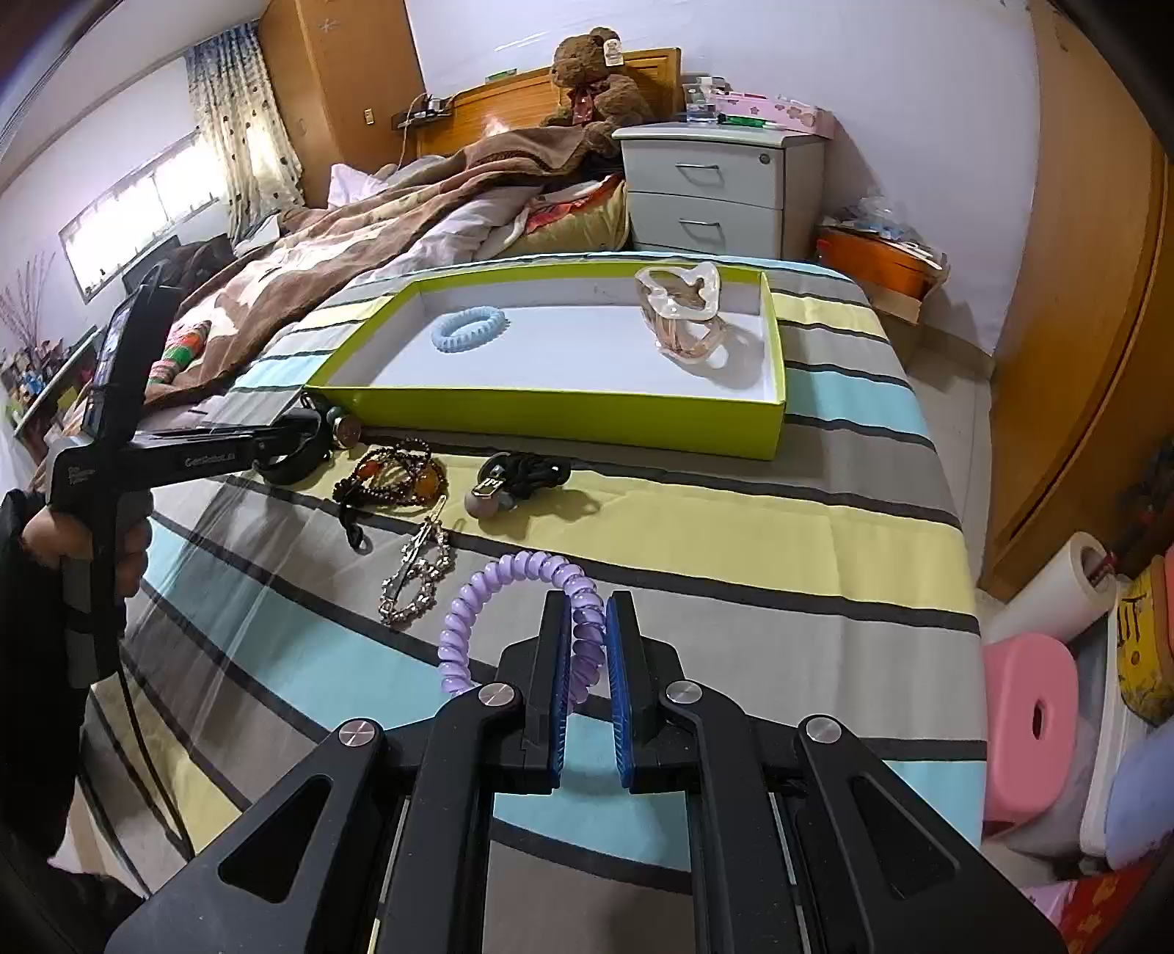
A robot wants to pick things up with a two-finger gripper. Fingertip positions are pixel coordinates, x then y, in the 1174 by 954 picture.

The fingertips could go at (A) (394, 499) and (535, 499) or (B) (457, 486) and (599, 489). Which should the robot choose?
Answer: B

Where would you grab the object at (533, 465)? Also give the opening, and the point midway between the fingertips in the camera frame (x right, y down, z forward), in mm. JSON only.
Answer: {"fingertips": [[448, 495], [605, 488]], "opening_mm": 73, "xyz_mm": [-27, 0, 198]}

